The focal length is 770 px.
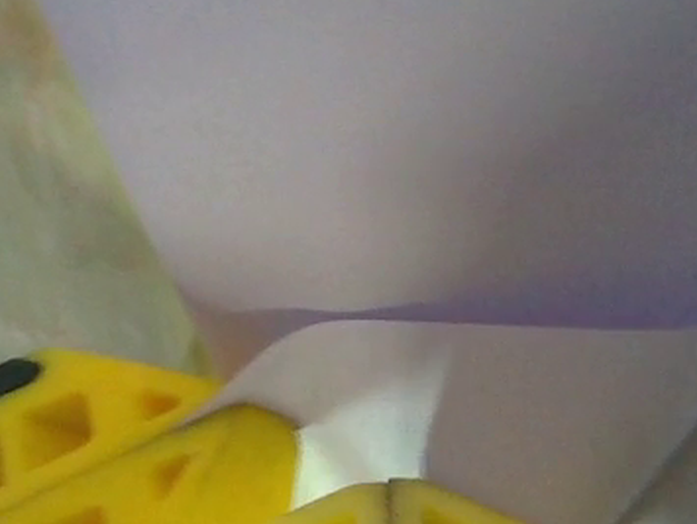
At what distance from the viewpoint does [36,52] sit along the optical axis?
13.9 centimetres

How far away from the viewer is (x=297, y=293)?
108 millimetres

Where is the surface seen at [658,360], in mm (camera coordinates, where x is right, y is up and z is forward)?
(27, -9, 66)

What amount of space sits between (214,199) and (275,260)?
0.014 meters

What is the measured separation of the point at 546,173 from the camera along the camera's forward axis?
0.067 meters

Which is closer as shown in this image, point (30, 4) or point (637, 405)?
point (637, 405)

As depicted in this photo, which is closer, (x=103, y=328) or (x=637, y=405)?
(x=637, y=405)

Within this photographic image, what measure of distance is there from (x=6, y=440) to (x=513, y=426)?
0.242ft

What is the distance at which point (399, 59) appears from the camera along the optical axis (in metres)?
0.075

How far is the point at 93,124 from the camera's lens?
133 millimetres

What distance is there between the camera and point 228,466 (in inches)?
4.08

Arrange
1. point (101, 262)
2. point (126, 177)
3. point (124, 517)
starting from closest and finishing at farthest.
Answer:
1. point (124, 517)
2. point (126, 177)
3. point (101, 262)

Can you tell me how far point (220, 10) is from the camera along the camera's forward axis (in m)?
0.095

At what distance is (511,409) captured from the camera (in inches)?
3.26

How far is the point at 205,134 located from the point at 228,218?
0.013 m

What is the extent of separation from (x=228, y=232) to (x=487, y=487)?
0.170ft

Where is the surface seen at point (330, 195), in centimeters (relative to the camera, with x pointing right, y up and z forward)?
(-0.2, 0.8, 9.3)

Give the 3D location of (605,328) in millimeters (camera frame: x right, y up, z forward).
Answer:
(23, -6, 69)

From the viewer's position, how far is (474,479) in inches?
3.56

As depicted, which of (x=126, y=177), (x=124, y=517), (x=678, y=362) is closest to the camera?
(x=678, y=362)

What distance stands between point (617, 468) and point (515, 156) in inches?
1.27

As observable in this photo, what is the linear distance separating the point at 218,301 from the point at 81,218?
4.6 centimetres

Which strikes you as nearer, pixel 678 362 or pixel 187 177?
pixel 678 362
